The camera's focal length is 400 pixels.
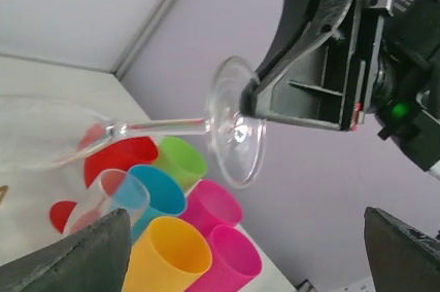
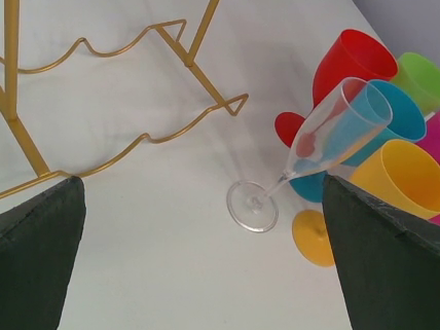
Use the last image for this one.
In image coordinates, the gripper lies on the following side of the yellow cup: left.
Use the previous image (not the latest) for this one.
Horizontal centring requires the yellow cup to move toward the right.
